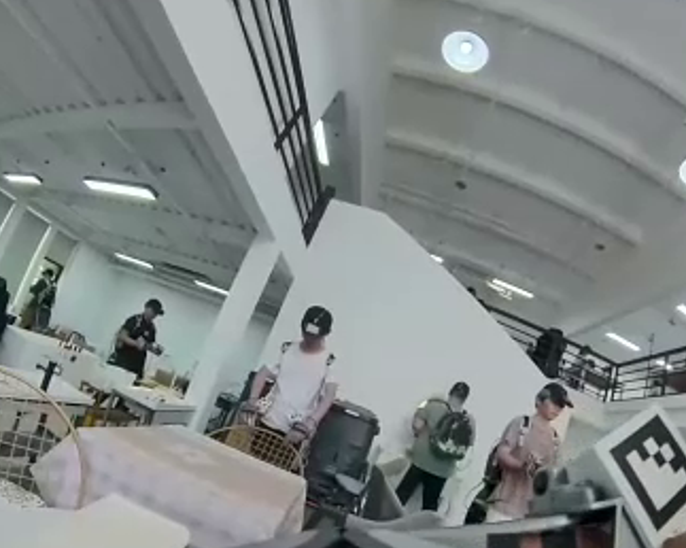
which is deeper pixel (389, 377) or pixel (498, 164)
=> pixel (498, 164)
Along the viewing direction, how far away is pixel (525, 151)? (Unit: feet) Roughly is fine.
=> 18 feet
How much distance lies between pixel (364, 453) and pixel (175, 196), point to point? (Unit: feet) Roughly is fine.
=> 12 feet
